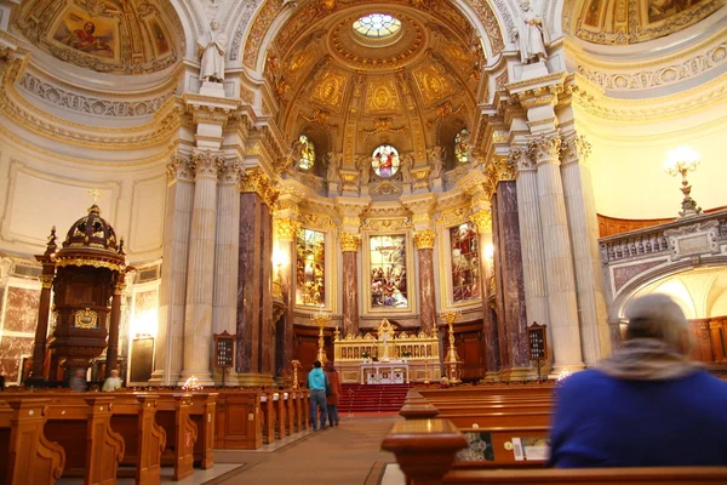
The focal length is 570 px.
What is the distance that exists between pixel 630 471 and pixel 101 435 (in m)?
5.09

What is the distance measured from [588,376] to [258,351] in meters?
15.8

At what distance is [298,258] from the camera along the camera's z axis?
974 inches

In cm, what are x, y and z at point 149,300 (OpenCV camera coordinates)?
(-634, 171, 1691)

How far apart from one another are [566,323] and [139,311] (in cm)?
1207

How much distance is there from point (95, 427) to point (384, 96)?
23.6 metres

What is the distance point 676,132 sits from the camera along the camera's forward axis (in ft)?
54.3

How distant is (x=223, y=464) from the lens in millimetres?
7480

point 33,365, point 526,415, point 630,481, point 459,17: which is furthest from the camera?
point 459,17

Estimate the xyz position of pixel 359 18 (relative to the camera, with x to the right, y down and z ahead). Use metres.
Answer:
(-0.18, -9.30, 23.70)

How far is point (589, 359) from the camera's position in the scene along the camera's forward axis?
14.1 metres

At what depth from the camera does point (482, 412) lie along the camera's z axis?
397 cm

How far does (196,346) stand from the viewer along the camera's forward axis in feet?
49.5

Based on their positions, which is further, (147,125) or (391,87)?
(391,87)

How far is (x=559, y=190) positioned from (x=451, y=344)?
7507 mm

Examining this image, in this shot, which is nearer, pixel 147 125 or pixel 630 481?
pixel 630 481

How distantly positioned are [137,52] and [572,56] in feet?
46.0

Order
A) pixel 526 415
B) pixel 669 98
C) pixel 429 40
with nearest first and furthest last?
pixel 526 415 < pixel 669 98 < pixel 429 40

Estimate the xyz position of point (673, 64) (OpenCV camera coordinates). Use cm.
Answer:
(918, -527, 1691)

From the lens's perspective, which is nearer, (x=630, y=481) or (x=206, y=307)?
(x=630, y=481)

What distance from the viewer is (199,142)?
16438mm

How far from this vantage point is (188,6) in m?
17.8

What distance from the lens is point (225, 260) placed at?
16.2 metres
